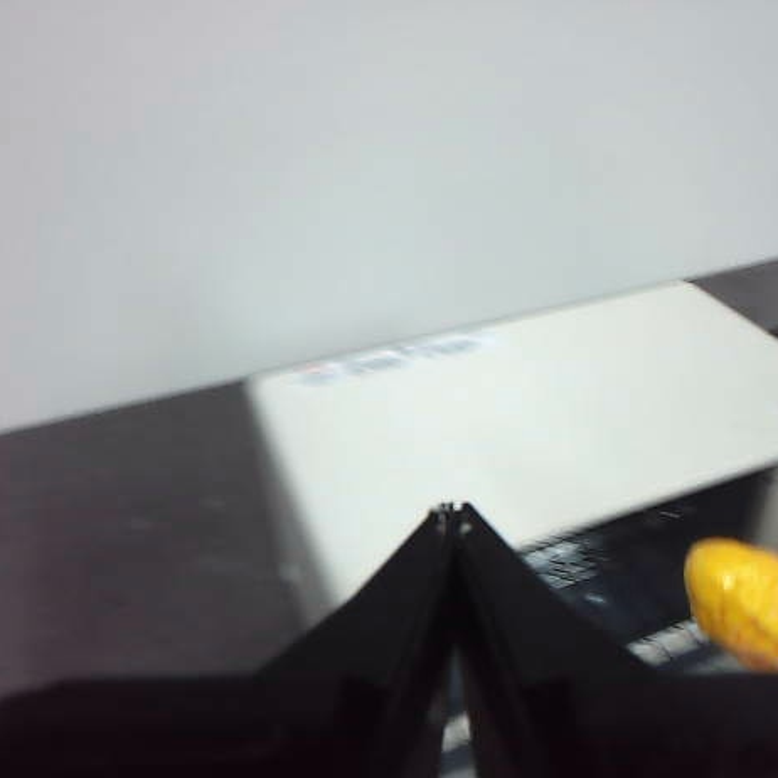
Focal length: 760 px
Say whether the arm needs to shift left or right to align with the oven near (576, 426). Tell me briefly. Easy: right.
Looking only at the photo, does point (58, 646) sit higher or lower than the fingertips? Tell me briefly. Point (58, 646) is lower in the photo.
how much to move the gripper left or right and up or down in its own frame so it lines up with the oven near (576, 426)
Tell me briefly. You'd move 7.3 cm to the right and 11.9 cm down.
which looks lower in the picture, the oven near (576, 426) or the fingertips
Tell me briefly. In the picture, the fingertips appear lower than the oven near (576, 426).
